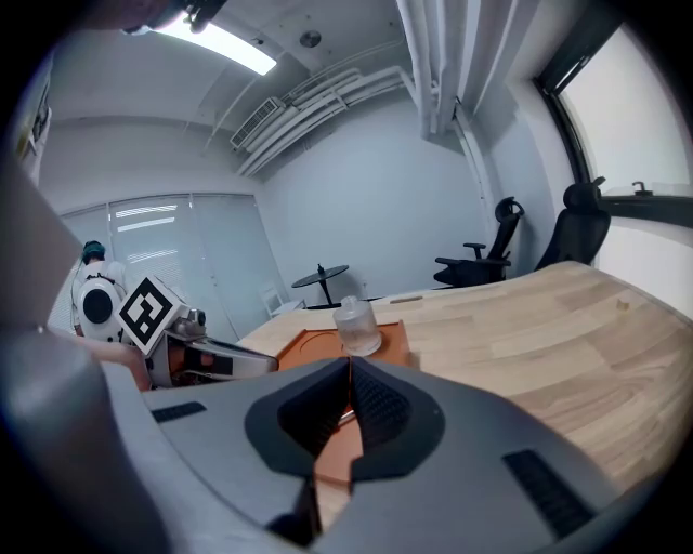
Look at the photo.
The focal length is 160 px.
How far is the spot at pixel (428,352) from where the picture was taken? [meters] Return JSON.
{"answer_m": 0.29}
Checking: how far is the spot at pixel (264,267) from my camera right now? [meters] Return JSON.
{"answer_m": 2.48}
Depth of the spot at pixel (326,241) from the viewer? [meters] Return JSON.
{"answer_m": 2.36}
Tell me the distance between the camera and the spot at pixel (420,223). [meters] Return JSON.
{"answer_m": 1.83}
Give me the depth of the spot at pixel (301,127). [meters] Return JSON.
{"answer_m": 1.66}
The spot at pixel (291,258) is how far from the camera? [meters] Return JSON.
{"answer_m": 2.63}
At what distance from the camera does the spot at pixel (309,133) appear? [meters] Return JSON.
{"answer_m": 2.00}
